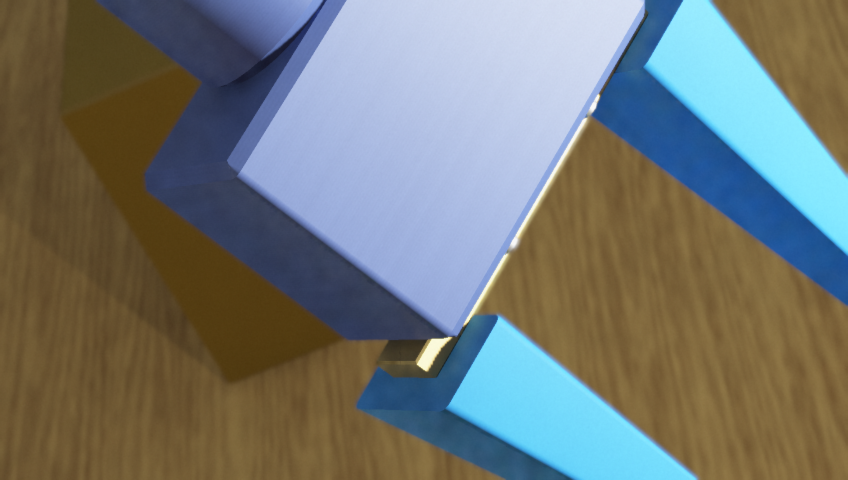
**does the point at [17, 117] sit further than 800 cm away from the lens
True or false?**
false

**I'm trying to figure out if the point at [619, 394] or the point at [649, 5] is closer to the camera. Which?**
the point at [649, 5]

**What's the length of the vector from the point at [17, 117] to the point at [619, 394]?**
115.5 cm

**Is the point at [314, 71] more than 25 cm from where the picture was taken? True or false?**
true

